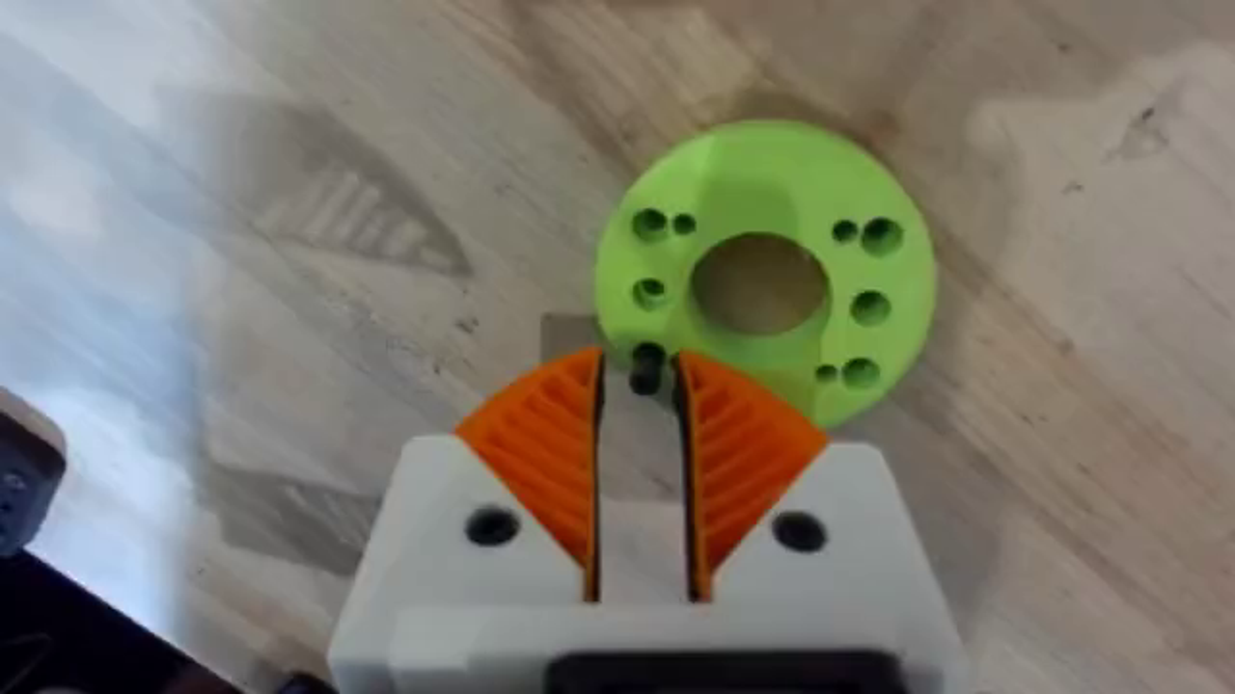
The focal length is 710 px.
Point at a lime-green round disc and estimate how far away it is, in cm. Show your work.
Pixel: (765, 176)
Edges: (619, 206), (930, 315)
Size in pixels = √((930 - 619)² + (315 - 206)²) = 330 px
Physical size ≈ 8.4 cm
Depth = focal length × physical size / size in pixels = 710 × 8.4 / 330 = 18.1 cm
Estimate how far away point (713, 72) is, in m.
0.184
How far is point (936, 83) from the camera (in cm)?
17.5
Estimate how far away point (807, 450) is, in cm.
15.5
